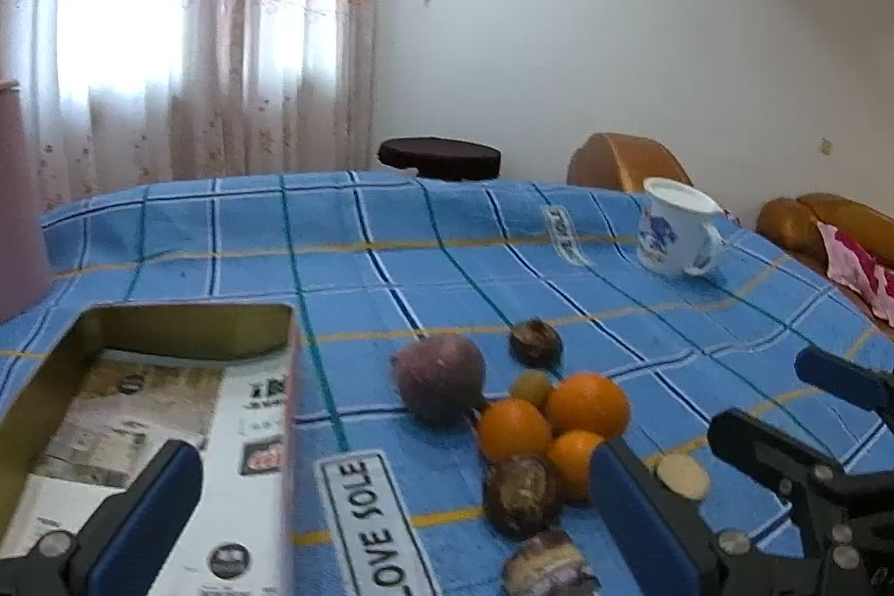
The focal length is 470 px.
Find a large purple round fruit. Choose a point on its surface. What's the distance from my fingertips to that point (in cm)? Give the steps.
Where the fingertips would meet: at (392, 432), depth: about 13.1 cm
Large purple round fruit: at (439, 377), depth: about 23.9 cm
Ahead = object depth - fingertip depth = 23.9 - 13.1 = 10.8 cm
Right of the fingertips: about 2.4 cm
Down from the fingertips: about 0.0 cm
Straight-line distance = sqrt(ahead^2 + right^2 + down^2) = sqrt(10.8^2 + 2.4^2 + 0.0^2) = 11.1 cm
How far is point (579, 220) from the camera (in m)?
0.532
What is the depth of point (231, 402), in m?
0.260
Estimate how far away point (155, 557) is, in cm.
7.7
